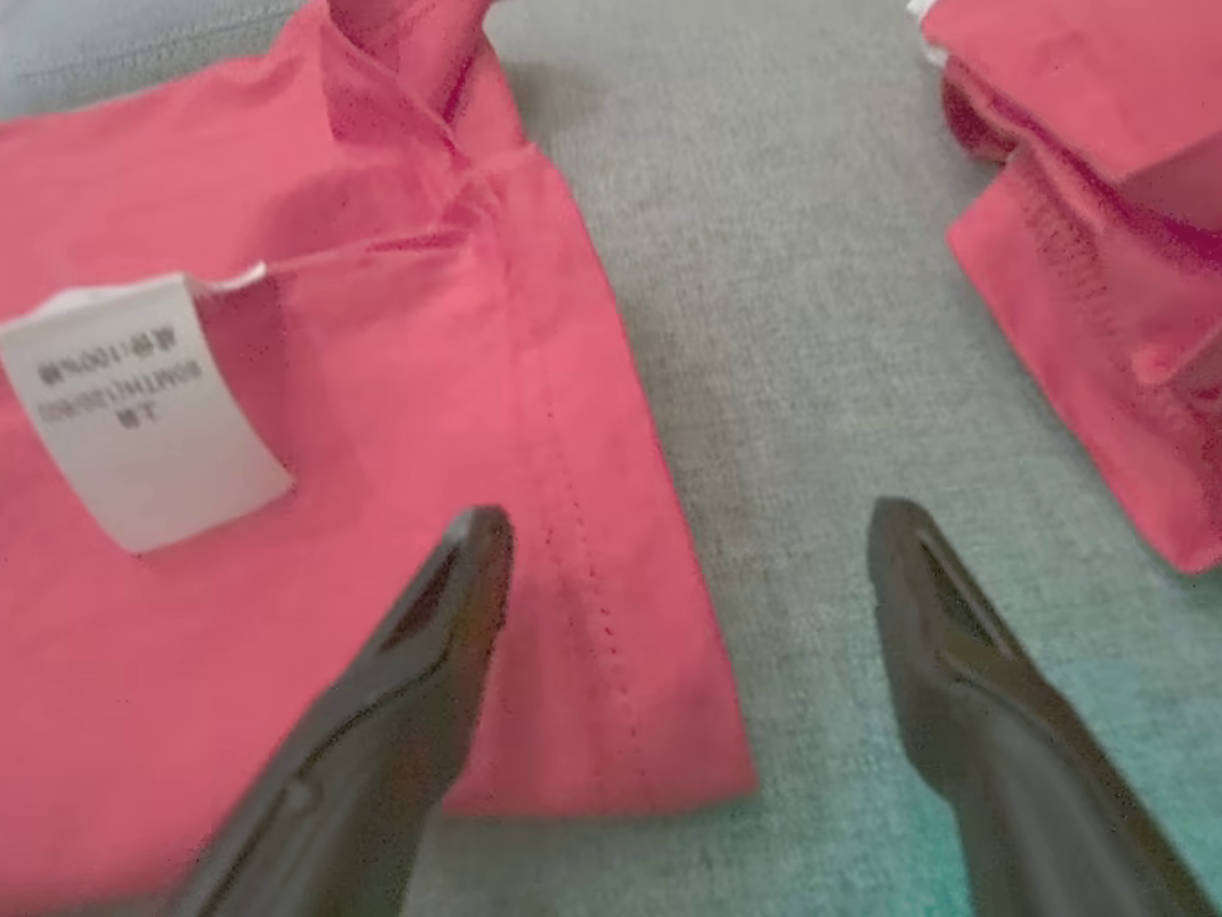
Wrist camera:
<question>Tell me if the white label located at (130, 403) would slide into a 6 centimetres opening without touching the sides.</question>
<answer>yes</answer>
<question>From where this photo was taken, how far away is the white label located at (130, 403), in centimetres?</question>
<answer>11.3 centimetres</answer>
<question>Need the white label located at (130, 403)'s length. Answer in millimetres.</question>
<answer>37 millimetres</answer>
